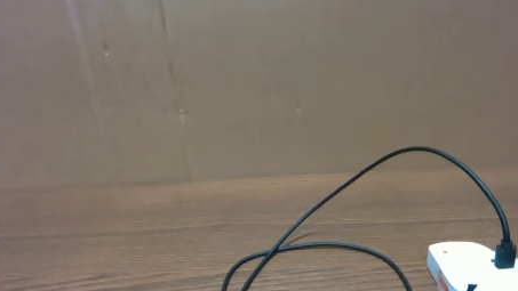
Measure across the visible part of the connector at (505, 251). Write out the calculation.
Actual size ~ 2.3 cm
Edge pixels: (503, 268), (507, 239)
Size in the image = sqrt((507 - 503)**2 + (268 - 239)**2) = 29 px
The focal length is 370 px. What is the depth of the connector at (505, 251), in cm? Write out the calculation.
Depth = focal length * actual size / size in the image = 370 * 2.3 / 29 = 29.3 cm
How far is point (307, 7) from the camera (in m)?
0.529
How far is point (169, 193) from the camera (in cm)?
61.0
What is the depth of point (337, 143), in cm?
60.9
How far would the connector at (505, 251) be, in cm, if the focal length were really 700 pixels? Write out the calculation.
Depth = focal length * actual size / size in the image = 700 * 2.3 / 29 = 55.5 cm
